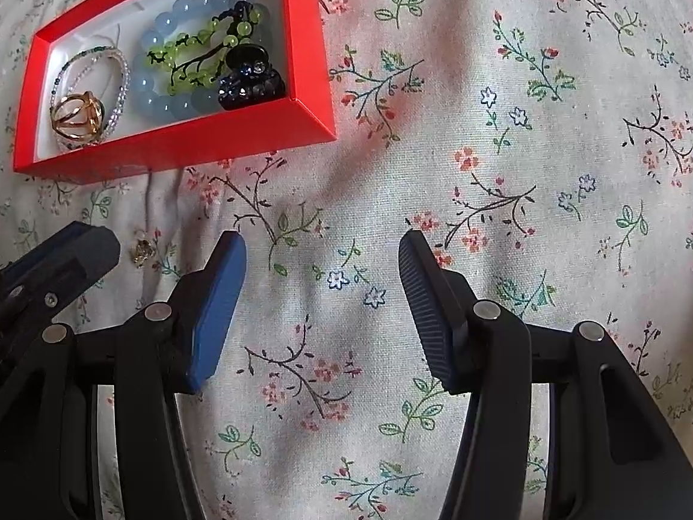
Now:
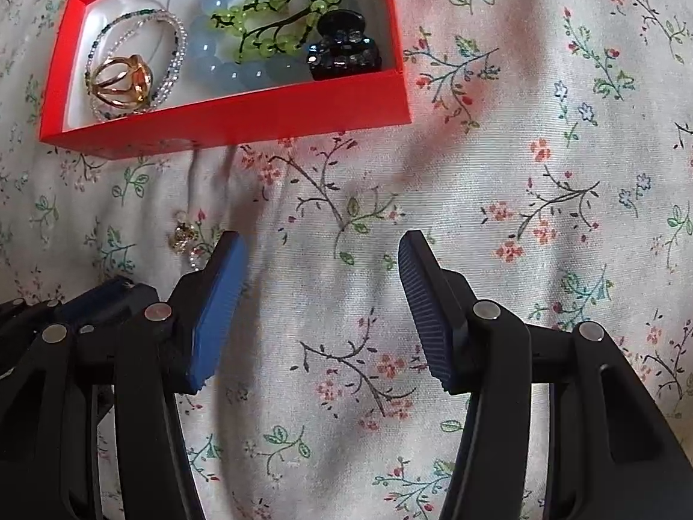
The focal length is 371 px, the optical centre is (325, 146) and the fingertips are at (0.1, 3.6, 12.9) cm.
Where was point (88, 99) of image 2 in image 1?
[52, 132]
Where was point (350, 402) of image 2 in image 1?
[292, 404]
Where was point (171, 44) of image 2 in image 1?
[118, 80]
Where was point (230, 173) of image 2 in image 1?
[178, 194]
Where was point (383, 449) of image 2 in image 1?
[326, 449]
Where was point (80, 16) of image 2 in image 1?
[45, 54]
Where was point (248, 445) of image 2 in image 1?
[207, 444]
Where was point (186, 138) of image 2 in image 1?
[139, 163]
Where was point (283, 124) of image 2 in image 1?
[220, 148]
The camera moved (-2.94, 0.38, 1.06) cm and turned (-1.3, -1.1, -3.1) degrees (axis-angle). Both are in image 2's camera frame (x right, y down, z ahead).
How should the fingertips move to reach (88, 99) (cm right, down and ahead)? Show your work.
Same point in image 1: (52, 132)
Lens distortion: too large to triangulate
Depth by eye ≈ 16.9 cm
Right of the camera ≈ -12.7 cm
Down from the camera ≈ -2.5 cm
From the fingertips = (right, down, depth) − fingertips = (-12.7, -2.5, 16.9) − (0.1, 3.6, 12.9) = (-12.8, -6.1, 4.0) cm
Would closing now pinch that exact spot? no
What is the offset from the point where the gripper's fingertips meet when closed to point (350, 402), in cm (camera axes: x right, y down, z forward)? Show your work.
Same point in image 1: (292, 404)
Lens distortion: too large to triangulate
Depth by eye ≈ 13.1 cm
Right of the camera ≈ 1.1 cm
Down from the camera ≈ 11.0 cm
From the fingertips = (right, down, depth) − fingertips = (1.1, 11.0, 13.1) − (0.1, 3.6, 12.9) = (1.0, 7.4, 0.2) cm
Would closing now pinch that exact spot? no
